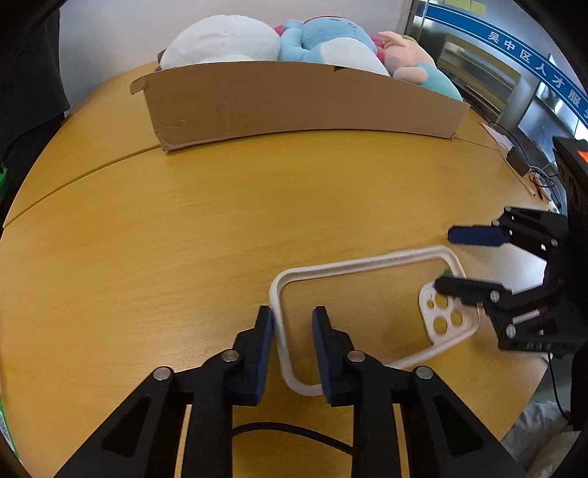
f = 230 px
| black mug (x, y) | not in this picture |
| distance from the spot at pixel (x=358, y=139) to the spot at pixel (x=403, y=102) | 8cm |
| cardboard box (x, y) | (x=294, y=99) |
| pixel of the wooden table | (x=184, y=228) |
